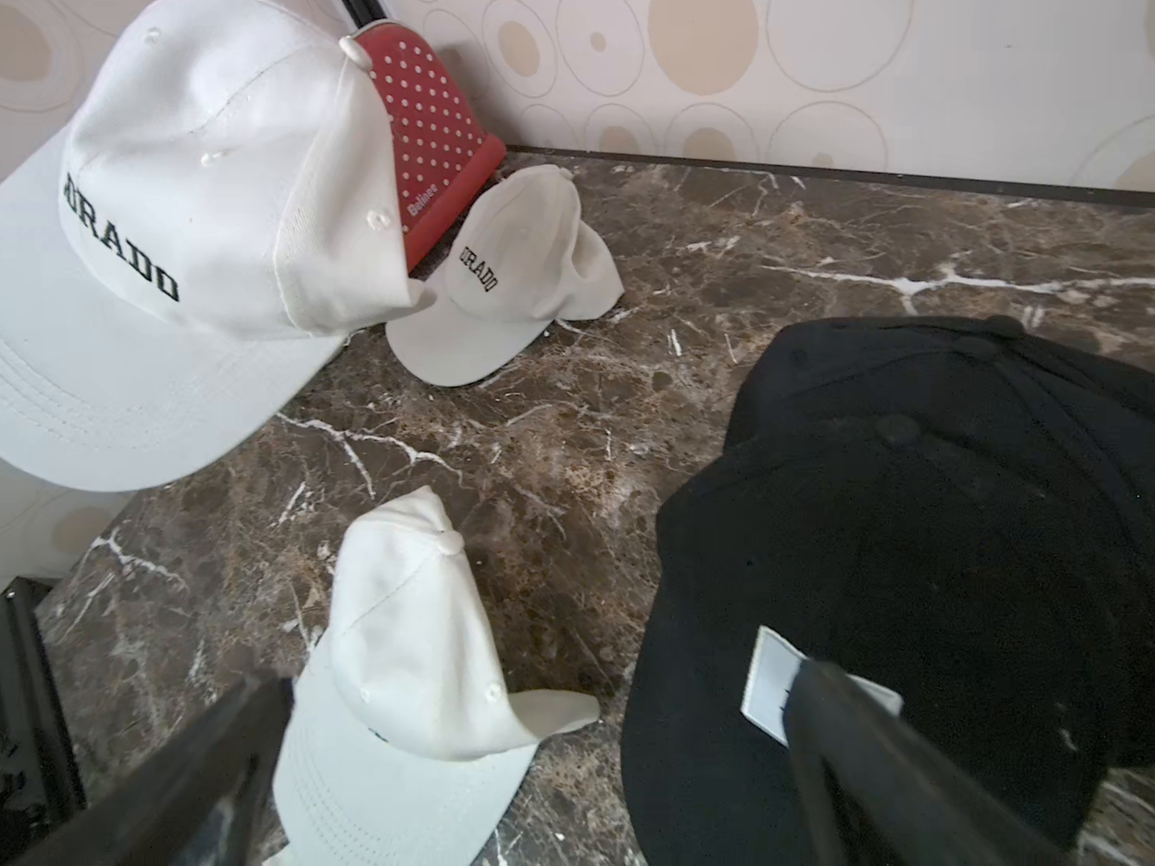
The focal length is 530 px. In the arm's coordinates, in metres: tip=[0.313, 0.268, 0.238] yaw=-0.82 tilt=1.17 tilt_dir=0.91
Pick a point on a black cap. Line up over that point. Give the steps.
Black cap: pixel (853, 534)
Spot straight below the gripper: (696, 786)
Error right in the image ≈ 0.081 m
Error up in the image ≈ 0.064 m
Image right, in the arm's axes = (cos(yaw), sin(yaw)) = (cos(-0.82), sin(-0.82)) = (0.682, -0.731)
Image up, in the arm's axes = (-sin(yaw), cos(yaw)) = (0.731, 0.682)
Move = error right × image right + error up × image up = 0.081 × (0.682, -0.731) + 0.064 × (0.731, 0.682) = (0.102, -0.016) m
Target = tip + move = (0.313, 0.268) + (0.102, -0.016) = (0.415, 0.252) m
Distance to move = √(0.102² + (-0.016)²) = 0.103 m
Lined up before moving (within 0.02 m)? 0.103 ≥ 0.02, so no
